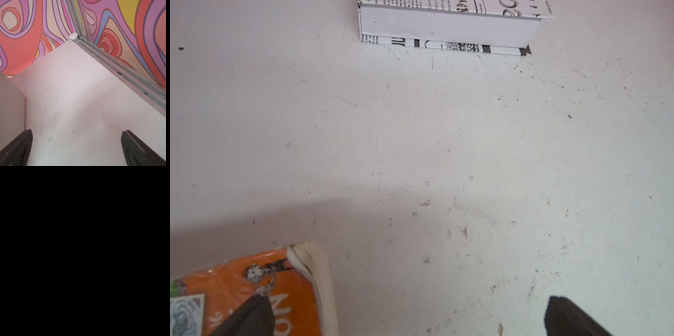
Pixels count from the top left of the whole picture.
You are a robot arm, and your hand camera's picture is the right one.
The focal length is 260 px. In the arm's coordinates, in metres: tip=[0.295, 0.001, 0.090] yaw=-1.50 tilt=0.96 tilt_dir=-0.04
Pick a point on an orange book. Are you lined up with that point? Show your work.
Orange book: at (188, 331)
Going straight down, the gripper lands at: (404, 312)
Gap right in the image ≈ -0.085 m
Gap up in the image ≈ -0.005 m
Image right, in the arm's axes = (cos(yaw), sin(yaw)) = (cos(-1.50), sin(-1.50)) = (0.071, -0.997)
Image up, in the arm's axes = (-sin(yaw), cos(yaw)) = (0.997, 0.071)
Move = gap right * image right + gap up * image up = -0.085 * (0.071, -0.997) + (-0.005) * (0.997, 0.071) = (-0.011, 0.084) m
Goal = tip + move = (0.295, 0.001) + (-0.011, 0.084) = (0.284, 0.085) m
Length of the move = sqrt((-0.011)^2 + 0.084^2) = 0.085 m
Lined up (within 0.02 m)? 0.085 >= 0.02, so no
